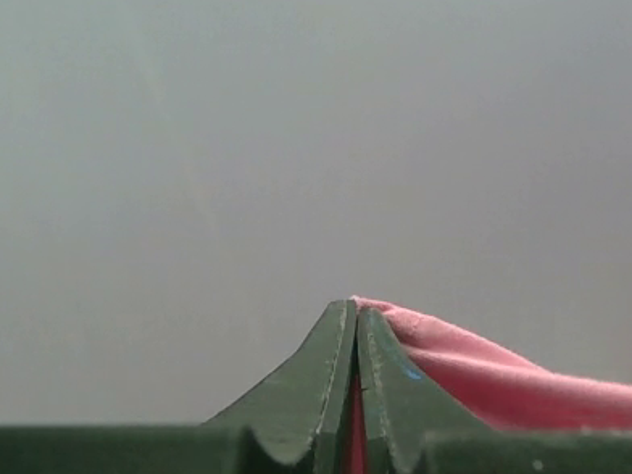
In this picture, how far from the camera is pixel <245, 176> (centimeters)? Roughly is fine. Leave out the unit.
79
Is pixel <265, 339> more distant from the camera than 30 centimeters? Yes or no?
Yes.
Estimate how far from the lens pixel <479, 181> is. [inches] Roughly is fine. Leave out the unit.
33
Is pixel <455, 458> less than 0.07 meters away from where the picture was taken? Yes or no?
Yes.
